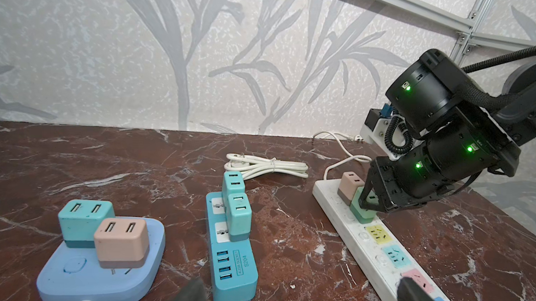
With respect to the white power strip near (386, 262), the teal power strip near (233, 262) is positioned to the left in the frame.
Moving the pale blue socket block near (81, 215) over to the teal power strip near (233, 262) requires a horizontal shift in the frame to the right.
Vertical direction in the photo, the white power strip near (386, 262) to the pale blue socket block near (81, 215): up.
